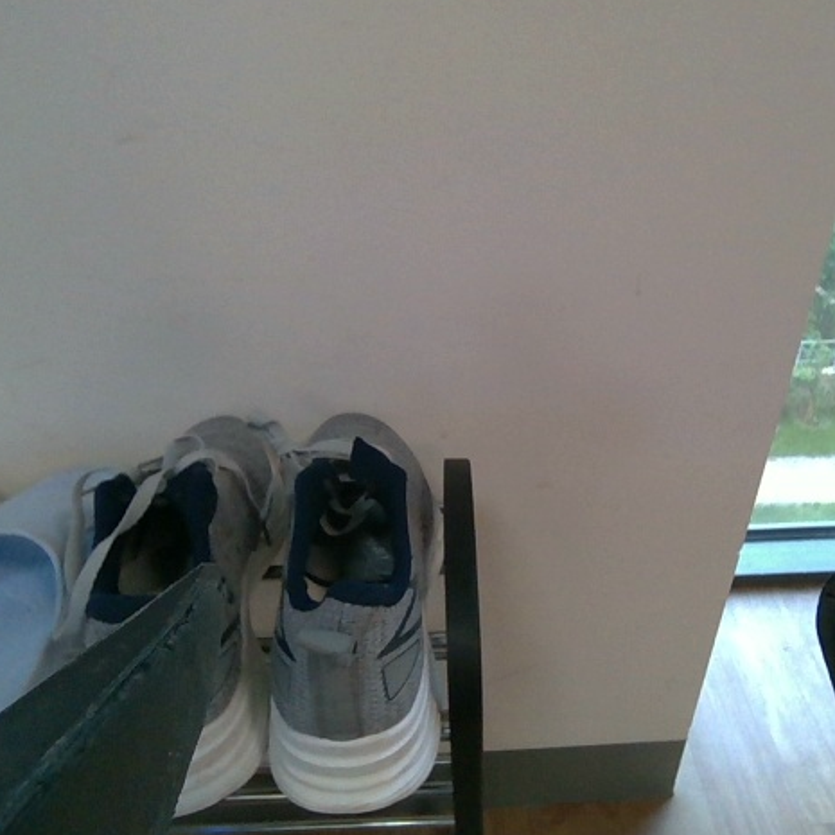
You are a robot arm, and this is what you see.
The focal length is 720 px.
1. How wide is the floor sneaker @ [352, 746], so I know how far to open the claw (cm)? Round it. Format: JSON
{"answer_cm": 7}
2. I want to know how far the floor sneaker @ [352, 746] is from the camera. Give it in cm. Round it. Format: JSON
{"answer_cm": 34}
